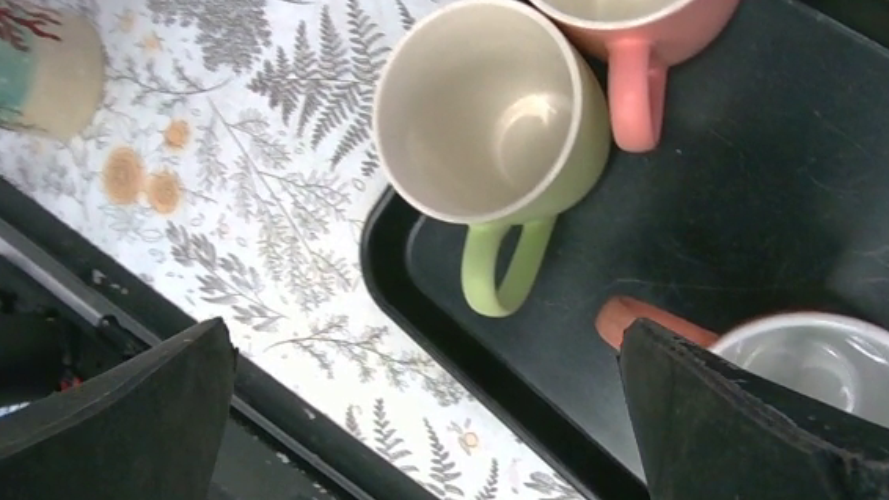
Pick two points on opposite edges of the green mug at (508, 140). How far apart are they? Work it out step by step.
Real size ≈ 7.9 cm
Edge pixels: (410, 203), (597, 84)
Apparent size = √((597 − 410)² + (203 − 84)²) = 222 px
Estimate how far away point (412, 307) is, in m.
0.36
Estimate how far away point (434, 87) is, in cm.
28.2
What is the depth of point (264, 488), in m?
0.41
